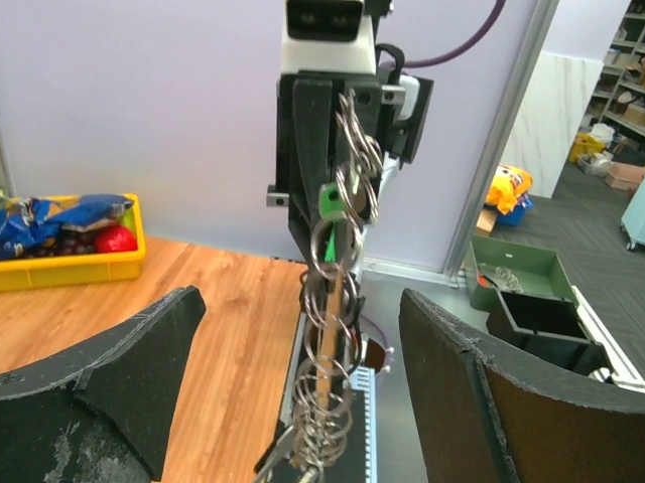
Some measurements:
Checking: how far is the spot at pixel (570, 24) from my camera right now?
3345 millimeters.

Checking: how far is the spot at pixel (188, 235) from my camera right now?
985 millimeters.

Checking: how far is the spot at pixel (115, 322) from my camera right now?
674 millimeters.

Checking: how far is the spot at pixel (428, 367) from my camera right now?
118 millimeters.

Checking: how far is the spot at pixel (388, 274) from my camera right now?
929 millimeters.

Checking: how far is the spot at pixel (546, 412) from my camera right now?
64 millimeters.

